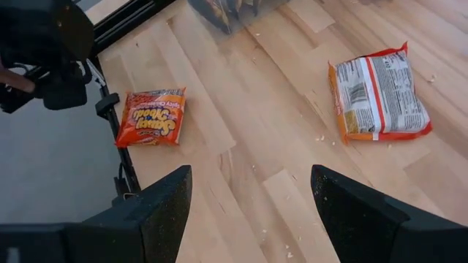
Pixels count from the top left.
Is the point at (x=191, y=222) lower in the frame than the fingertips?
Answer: Yes
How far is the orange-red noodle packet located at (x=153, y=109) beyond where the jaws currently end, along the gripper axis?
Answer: About 324 millimeters
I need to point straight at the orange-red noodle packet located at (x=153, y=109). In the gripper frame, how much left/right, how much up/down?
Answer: Left 154 millimeters, down 58 millimeters
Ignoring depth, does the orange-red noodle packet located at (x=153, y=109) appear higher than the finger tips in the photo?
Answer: Yes
